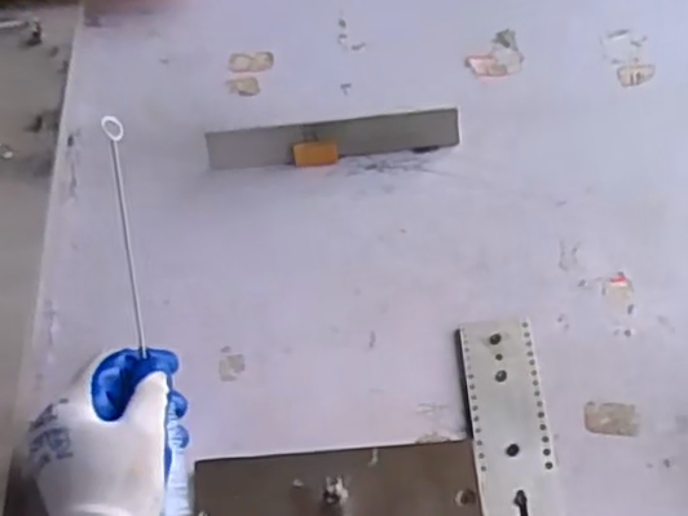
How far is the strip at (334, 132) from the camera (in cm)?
66.3
